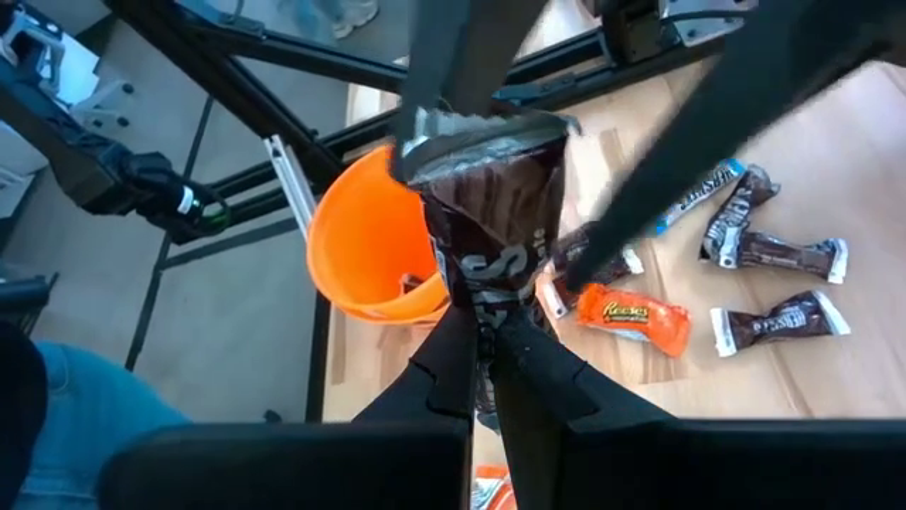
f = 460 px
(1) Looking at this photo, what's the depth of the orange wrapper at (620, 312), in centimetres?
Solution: about 33.8 cm
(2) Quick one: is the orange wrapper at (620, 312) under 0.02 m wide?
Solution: nope
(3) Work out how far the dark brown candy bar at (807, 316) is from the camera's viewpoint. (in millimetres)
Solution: about 292 mm
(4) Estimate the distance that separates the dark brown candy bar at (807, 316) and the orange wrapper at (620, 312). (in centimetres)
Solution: about 11.4 cm
